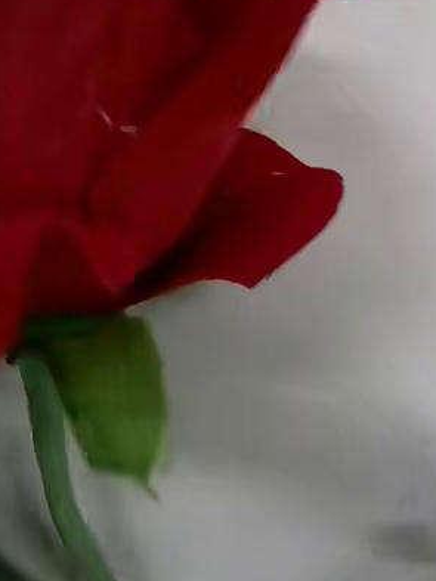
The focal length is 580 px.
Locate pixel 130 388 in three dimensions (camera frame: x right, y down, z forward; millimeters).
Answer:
(-16, 17, 105)

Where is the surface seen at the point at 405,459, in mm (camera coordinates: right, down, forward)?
(35, 31, 111)

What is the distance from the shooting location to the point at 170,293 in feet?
0.346

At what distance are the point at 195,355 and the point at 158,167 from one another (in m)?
0.035

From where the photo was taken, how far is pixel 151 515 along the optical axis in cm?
10.8

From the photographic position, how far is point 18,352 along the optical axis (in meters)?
0.103

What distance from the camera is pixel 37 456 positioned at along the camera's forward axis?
10.5 cm

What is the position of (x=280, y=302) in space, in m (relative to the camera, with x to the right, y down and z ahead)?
(0.011, 0.002, 0.108)

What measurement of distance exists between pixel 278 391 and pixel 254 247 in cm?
2.7

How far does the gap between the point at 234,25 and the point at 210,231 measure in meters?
0.035

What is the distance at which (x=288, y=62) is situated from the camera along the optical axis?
10.5cm

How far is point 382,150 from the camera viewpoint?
107mm

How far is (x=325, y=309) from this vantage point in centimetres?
10.8

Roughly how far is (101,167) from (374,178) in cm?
5.0

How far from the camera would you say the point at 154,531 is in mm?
108

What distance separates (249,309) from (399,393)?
3.2 centimetres

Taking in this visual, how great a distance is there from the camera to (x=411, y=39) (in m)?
0.107

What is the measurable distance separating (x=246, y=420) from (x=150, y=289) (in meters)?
0.030
